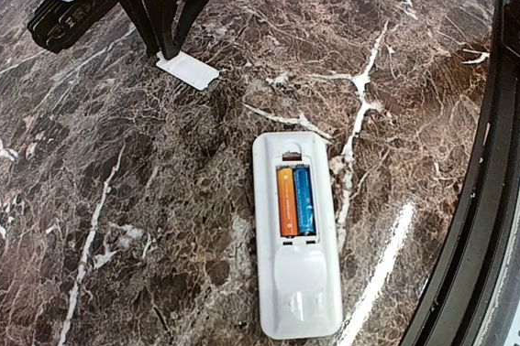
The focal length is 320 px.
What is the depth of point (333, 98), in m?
0.230
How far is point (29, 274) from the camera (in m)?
0.196
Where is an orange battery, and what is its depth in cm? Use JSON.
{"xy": [287, 200], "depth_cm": 18.9}
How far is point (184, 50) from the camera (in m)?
0.245
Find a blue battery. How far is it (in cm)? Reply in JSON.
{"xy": [303, 189], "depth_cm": 19.1}
